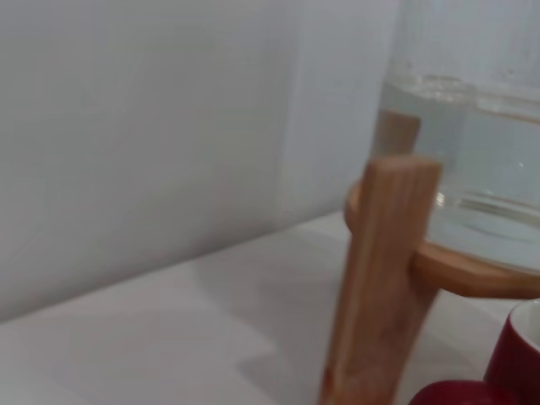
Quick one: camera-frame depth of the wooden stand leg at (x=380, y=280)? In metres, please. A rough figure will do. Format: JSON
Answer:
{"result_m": 0.22}
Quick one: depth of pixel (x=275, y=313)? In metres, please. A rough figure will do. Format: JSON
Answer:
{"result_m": 0.35}
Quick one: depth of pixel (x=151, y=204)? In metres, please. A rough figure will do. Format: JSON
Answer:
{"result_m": 0.36}
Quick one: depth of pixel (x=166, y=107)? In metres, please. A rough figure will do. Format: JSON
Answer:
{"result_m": 0.34}
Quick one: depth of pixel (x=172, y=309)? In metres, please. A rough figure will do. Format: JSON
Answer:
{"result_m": 0.34}
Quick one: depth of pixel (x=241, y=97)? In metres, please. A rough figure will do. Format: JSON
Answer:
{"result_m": 0.38}
